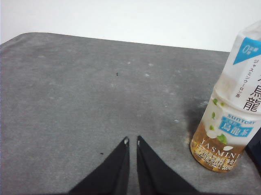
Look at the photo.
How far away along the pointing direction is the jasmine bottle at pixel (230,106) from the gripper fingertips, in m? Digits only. 0.078
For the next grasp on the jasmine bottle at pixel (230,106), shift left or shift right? right
